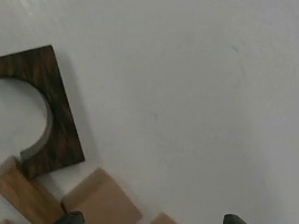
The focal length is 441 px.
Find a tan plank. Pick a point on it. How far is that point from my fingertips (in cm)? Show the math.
Where the fingertips would meet: at (151, 222), depth ≈ 14.9 cm
Tan plank: at (28, 195), depth ≈ 21.7 cm
Ahead = object depth − fingertip depth = 21.7 − 14.9 = 6.8 cm
Right of the fingertips ≈ -6.3 cm
Down from the fingertips ≈ -0.5 cm
Straight-line distance = √(ahead² + right² + down²) = √(6.8² + (-6.3)² + (-0.5)²) = 9.3 cm
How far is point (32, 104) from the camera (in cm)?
23.6
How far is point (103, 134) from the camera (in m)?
0.25
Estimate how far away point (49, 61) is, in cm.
20.7
